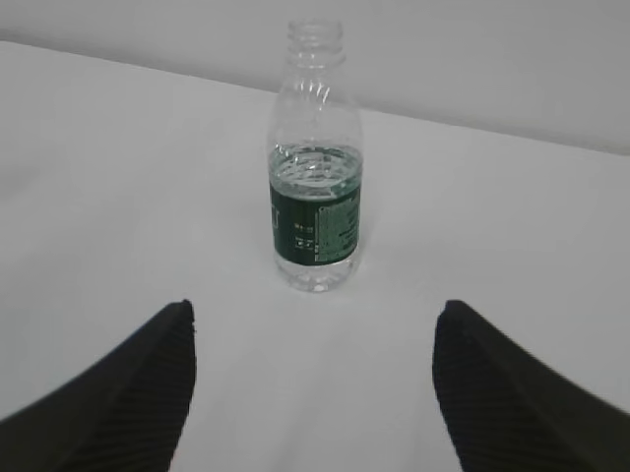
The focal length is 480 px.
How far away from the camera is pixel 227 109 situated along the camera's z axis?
1.822 ft

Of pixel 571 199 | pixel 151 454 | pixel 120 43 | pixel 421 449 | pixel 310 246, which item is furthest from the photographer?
pixel 120 43

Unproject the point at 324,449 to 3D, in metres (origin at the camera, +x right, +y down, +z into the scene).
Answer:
(0.004, 0.118, 0.248)

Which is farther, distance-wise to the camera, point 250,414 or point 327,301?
point 327,301

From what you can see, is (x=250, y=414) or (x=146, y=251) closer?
(x=250, y=414)

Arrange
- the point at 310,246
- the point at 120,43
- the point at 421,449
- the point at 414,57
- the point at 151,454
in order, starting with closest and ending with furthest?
the point at 151,454, the point at 421,449, the point at 310,246, the point at 414,57, the point at 120,43

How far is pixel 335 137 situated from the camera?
0.278 m

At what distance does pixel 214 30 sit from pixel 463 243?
42.4 centimetres

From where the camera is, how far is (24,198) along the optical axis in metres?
0.421

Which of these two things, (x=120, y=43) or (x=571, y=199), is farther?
(x=120, y=43)

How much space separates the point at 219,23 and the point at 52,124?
22.9cm

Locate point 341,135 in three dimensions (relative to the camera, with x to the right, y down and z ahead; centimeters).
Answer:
(1.4, -4.8, 28.0)

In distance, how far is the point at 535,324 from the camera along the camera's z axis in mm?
313

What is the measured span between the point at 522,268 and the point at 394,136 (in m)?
0.214

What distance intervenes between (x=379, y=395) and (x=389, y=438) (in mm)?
25

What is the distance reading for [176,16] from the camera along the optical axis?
619 mm

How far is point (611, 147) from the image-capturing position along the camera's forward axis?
1.675 ft

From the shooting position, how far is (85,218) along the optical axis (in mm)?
398

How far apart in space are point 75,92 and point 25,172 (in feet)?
0.569

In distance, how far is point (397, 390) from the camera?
0.904 ft

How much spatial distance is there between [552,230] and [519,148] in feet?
0.430

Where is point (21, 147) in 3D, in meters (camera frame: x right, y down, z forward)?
(-0.296, -0.071, 0.487)

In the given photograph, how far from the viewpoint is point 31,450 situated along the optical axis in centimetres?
6.3
